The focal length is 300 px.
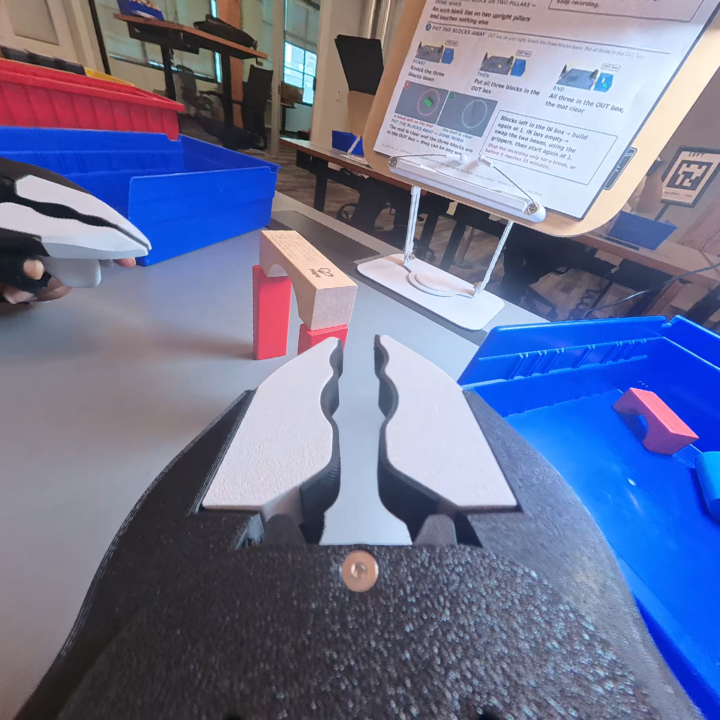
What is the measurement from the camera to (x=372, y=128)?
1.401 feet

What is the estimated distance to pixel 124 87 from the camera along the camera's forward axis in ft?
2.58

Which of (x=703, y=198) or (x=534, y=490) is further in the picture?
(x=703, y=198)

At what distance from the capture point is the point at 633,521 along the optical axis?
0.776 ft

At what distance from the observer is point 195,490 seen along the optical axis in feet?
0.22

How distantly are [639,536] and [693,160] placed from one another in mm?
2839

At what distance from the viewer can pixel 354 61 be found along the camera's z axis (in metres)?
1.65

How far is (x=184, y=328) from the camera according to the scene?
30.4 centimetres

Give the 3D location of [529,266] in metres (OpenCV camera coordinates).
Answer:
(1.056, -0.583, 1.881)

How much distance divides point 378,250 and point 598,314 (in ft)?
4.80

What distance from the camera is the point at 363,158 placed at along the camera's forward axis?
2025 millimetres

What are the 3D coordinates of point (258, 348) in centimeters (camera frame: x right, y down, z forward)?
(-9.4, -1.0, 28.1)

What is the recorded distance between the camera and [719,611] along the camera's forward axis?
197mm

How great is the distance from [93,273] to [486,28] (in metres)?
0.48

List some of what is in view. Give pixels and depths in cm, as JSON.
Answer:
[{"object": "blue block", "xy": [708, 483], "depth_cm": 26.1}, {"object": "red arch", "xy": [654, 421], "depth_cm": 29.8}, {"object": "red bin", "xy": [77, 104], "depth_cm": 59.6}]

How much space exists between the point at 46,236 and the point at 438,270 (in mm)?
521

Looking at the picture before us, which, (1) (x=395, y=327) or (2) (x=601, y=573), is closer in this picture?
(2) (x=601, y=573)

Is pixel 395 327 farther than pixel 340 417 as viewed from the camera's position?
Yes
